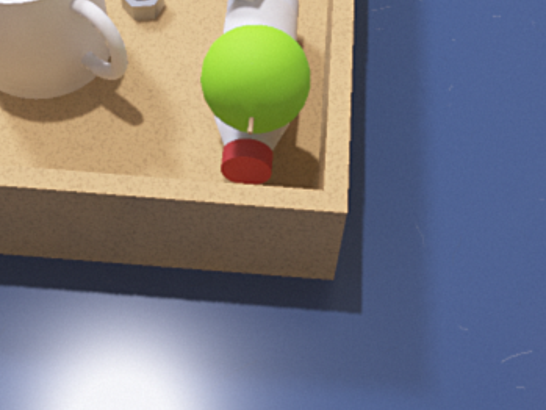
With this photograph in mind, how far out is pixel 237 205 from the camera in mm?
454

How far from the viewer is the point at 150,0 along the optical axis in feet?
1.98

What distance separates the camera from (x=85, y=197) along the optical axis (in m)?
0.46

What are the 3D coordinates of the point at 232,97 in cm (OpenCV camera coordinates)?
(-2.1, -5.7, 46.9)

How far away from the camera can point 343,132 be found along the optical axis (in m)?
0.48

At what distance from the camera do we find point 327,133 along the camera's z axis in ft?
1.57

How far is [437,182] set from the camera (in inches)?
21.83

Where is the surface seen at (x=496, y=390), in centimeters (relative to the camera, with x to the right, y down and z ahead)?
(12.2, 10.1, 48.4)

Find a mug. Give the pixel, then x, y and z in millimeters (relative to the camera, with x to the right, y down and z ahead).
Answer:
(43, 25), at (-134, -105, 522)

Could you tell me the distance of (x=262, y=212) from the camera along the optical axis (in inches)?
18.02

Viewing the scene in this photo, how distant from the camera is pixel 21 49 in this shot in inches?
21.03
